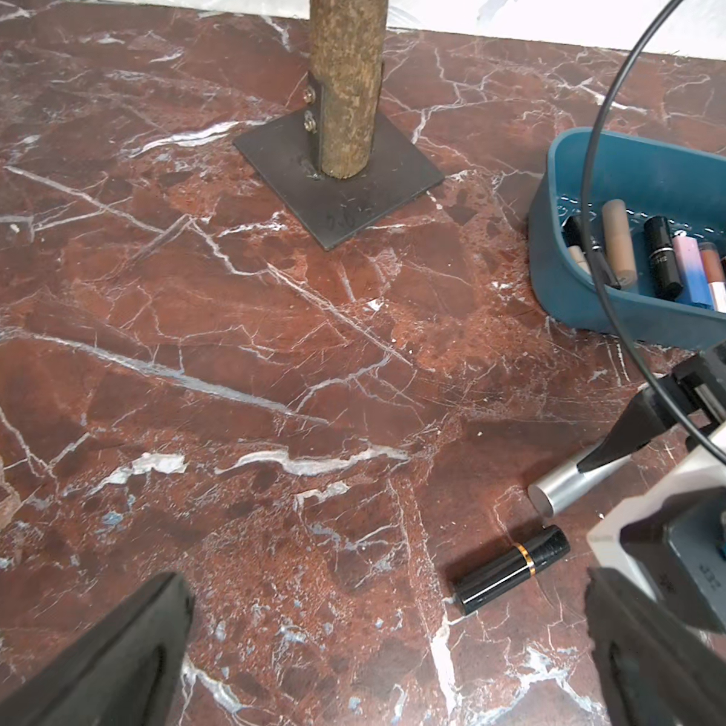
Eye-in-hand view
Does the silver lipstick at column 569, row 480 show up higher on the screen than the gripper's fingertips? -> Yes.
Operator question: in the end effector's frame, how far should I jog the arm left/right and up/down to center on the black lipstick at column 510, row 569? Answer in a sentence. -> The sideways and vertical offset from the gripper's axis to the black lipstick at column 510, row 569 is 3.0 inches to the right and 5.0 inches down.
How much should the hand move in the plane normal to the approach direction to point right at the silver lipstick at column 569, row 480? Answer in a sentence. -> You'd move 4.8 inches to the right and 3.9 inches down.
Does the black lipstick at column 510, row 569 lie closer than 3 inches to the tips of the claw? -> No
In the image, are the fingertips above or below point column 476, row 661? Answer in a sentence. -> In the image, the fingertips are above point column 476, row 661.
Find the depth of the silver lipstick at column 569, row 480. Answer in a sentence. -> It's about 10.6 inches away.
